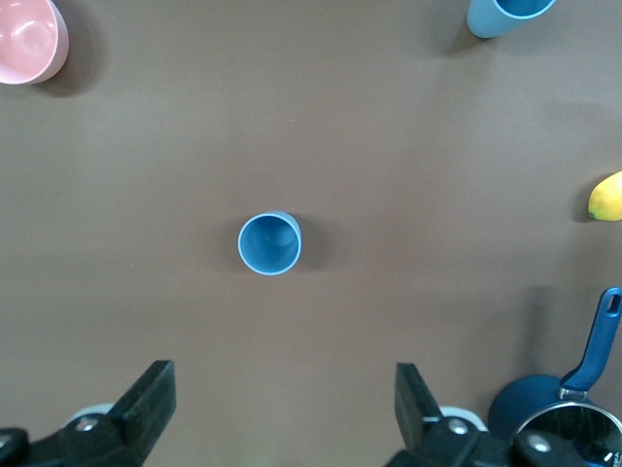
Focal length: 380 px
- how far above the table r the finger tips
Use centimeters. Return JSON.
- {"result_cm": 41.2}
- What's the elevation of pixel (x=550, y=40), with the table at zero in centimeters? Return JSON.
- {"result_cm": 0.0}
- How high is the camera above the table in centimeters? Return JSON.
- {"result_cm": 56.2}
